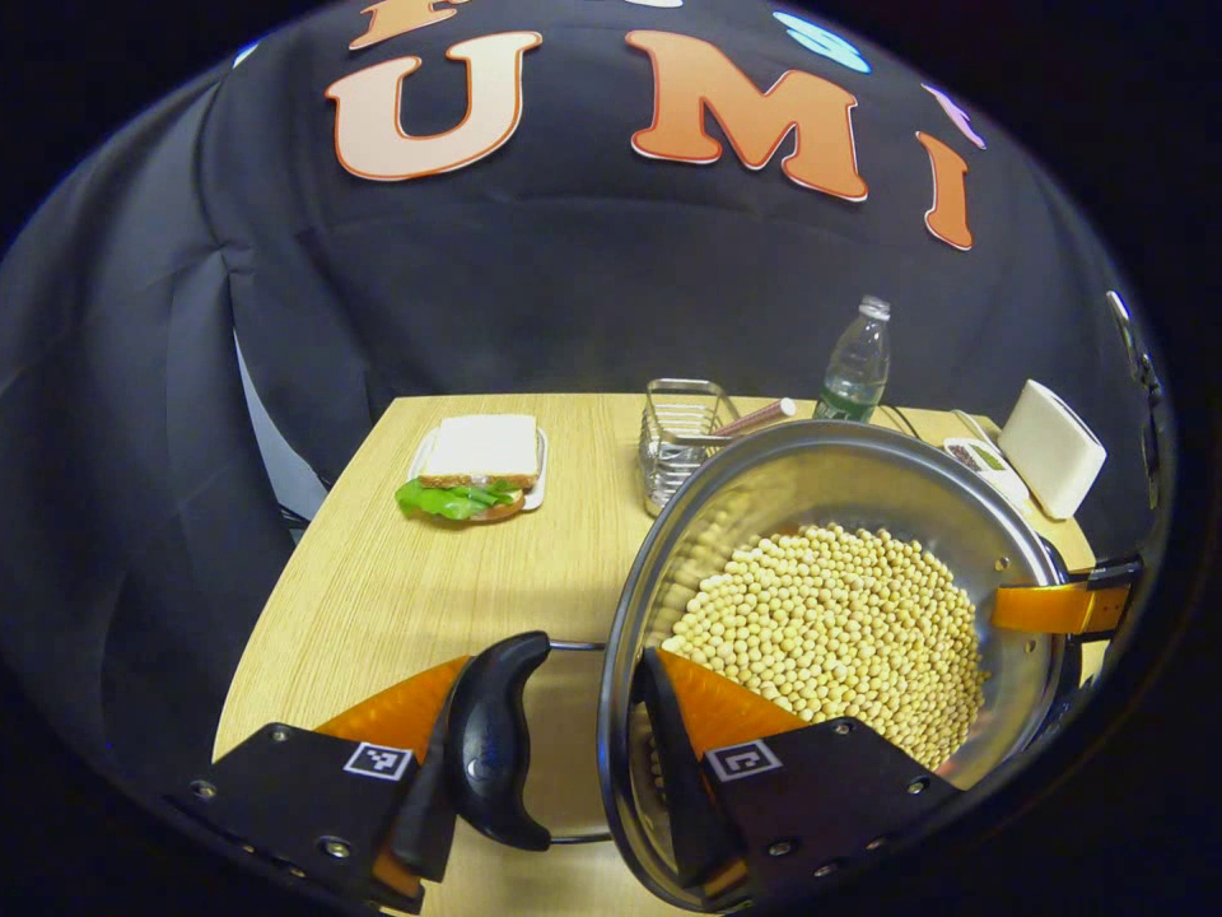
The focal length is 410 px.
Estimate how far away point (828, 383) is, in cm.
32.8
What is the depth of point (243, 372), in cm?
58.4
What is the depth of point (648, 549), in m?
0.12
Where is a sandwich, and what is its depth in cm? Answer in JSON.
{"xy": [477, 473], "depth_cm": 33.5}
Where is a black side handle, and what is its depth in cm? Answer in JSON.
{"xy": [488, 736], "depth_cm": 8.0}
